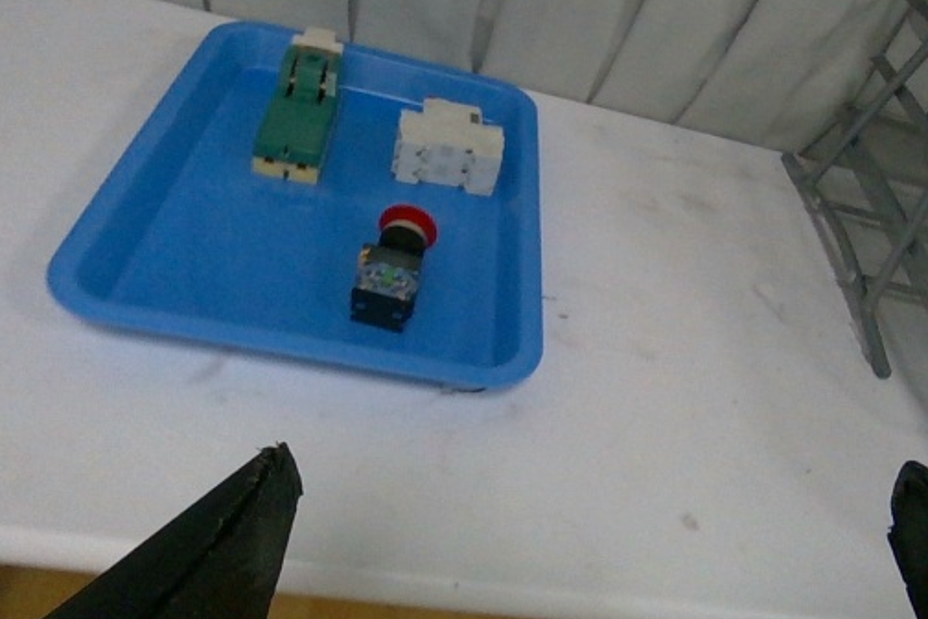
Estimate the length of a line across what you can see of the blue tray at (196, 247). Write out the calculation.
True size ≈ 26.0 cm
Edge pixels: (118, 162), (538, 236)
Size in pixels = sqrt((538 - 118)^2 + (236 - 162)^2) = 426 px
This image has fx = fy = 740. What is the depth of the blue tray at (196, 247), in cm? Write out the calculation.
Distance from the camera = focal length * true size / size in pixels = 740 * 26.0 / 426 = 45.2 cm
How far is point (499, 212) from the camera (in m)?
0.536
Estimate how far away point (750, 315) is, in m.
0.539
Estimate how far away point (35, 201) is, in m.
0.433
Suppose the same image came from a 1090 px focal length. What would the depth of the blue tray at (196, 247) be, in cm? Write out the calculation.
Distance from the camera = focal length * true size / size in pixels = 1090 * 26.0 / 426 = 66.5 cm
